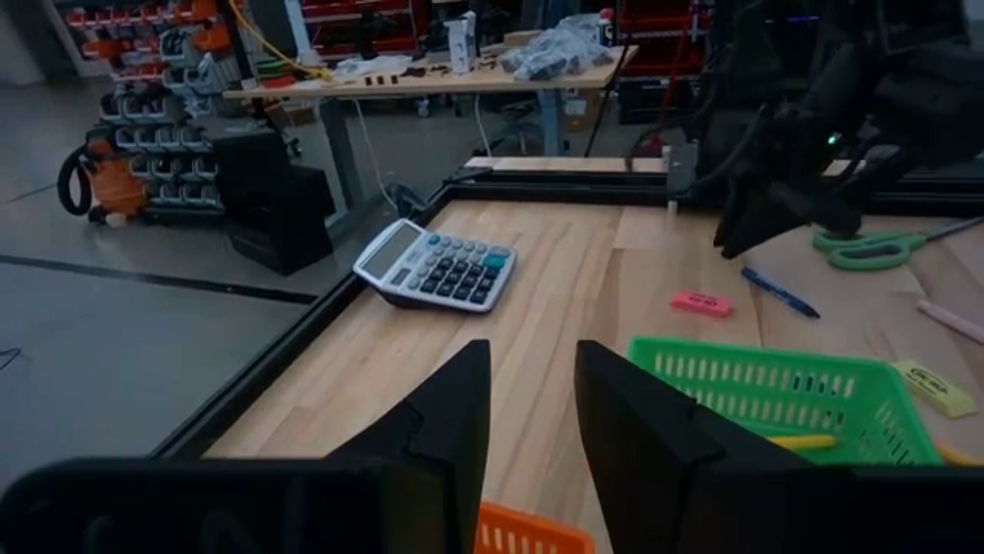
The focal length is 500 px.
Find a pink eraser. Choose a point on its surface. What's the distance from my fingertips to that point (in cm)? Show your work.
Where the fingertips would meet: at (541, 368), depth: about 11.0 cm
Pink eraser: at (704, 305), depth: about 44.0 cm
Ahead = object depth - fingertip depth = 44.0 - 11.0 = 33.0 cm
Right of the fingertips: about 17.6 cm
Down from the fingertips: about 0.2 cm
Total distance = sqrt(ahead^2 + right^2 + down^2) = sqrt(33.0^2 + 17.6^2 + 0.2^2) = 37.4 cm
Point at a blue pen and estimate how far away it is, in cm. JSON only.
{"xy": [760, 282], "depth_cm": 46.3}
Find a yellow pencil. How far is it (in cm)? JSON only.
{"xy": [811, 440], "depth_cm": 30.3}
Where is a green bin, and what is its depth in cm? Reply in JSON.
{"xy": [787, 393], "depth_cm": 31.1}
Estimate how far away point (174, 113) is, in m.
2.559
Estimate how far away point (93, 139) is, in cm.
296.7
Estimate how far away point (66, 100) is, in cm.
508.3
